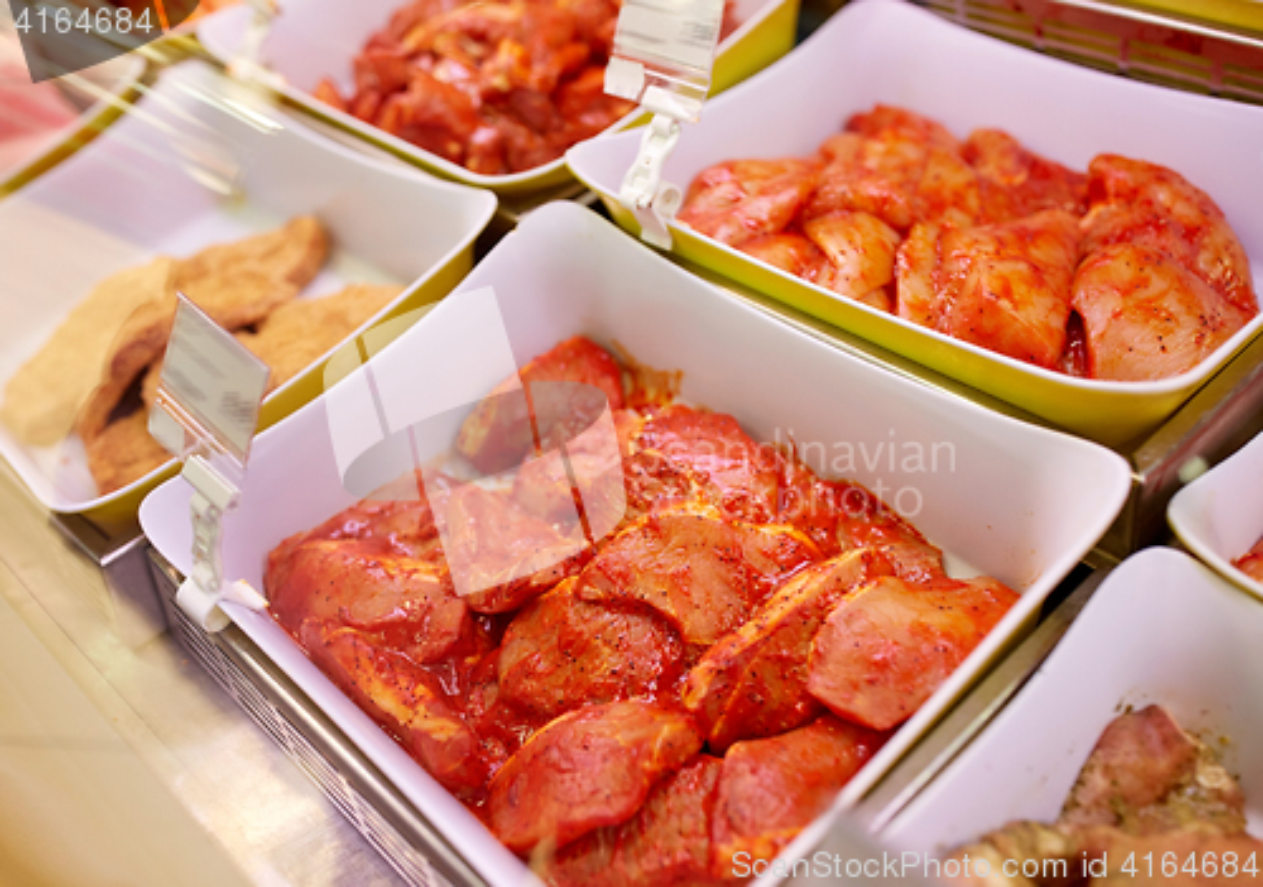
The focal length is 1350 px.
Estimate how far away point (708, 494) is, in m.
0.537
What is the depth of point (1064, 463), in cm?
47.8
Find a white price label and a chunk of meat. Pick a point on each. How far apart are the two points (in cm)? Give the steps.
White price label: pixel (213, 380), depth ~ 44.4 cm
Chunk of meat: pixel (695, 569), depth ~ 48.8 cm
Difference in the image plane ~ 17.4 cm
Depth difference = 48.8 - 44.4 = 4.4 cm
Total distance = sqrt(difference in the image plane**2 + depth difference**2) = sqrt(17.4**2 + 4.4**2) = 17.9 cm
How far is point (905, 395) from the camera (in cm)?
51.8
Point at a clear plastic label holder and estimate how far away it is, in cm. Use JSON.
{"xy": [208, 448], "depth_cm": 45.8}
